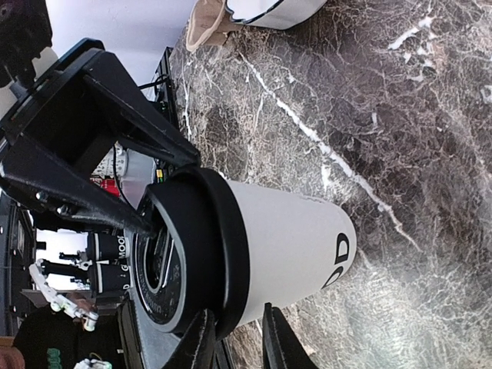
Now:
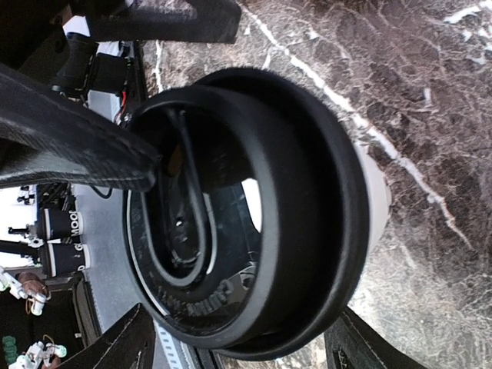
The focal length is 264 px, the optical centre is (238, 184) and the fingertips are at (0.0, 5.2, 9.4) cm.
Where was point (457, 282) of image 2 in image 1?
[410, 282]
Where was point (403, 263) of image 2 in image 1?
[362, 265]
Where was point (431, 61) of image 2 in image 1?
[377, 87]
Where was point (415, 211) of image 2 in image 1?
[368, 219]
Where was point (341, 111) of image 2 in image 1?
[311, 142]
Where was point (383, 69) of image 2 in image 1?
[340, 102]
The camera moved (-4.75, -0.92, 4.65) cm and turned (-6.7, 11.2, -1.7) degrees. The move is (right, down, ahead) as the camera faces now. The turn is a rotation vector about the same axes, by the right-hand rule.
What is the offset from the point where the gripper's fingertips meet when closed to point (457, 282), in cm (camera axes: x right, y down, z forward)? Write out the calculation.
Same point in image 1: (410, 282)
Lens distortion: too large to triangulate
Depth by eye ≈ 10.4 cm
Right of the camera ≈ 12.2 cm
Down from the camera ≈ 5.4 cm
From the fingertips = (right, down, depth) - fingertips = (12.2, 5.4, 10.4) - (0.0, 5.2, 9.4) = (12.2, 0.2, 1.0) cm
Between the fingers? no
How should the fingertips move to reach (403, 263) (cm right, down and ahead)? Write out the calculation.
Same point in image 1: (362, 265)
Lens distortion: too large to triangulate
Depth by eye ≈ 12.8 cm
Right of the camera ≈ 9.6 cm
Down from the camera ≈ 4.6 cm
From the fingertips = (right, down, depth) - fingertips = (9.6, 4.6, 12.8) - (0.0, 5.2, 9.4) = (9.6, -0.6, 3.4) cm
Between the fingers? no
